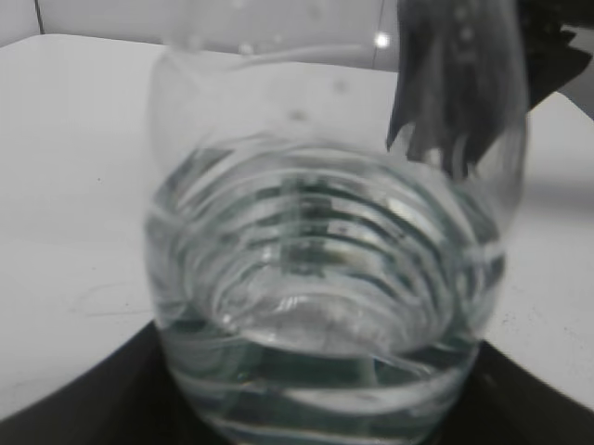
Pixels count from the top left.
From where the picture was taken, the surface at (26, 52) is about 45 cm away.
The surface at (1, 198) sits 24 cm from the camera.
Along the camera's viewing axis, the surface at (525, 266) is 21 cm out.
The surface at (56, 409) appears at a camera distance of 7 cm.
The camera is separated from the surface at (75, 407) by 7 cm.
The photo places the surface at (45, 301) at a depth of 18 cm.
From the viewpoint of this photo, the surface at (154, 242) is 21 cm away.
Between the surface at (26, 52) and the surface at (1, 198), the distance is 28 cm.
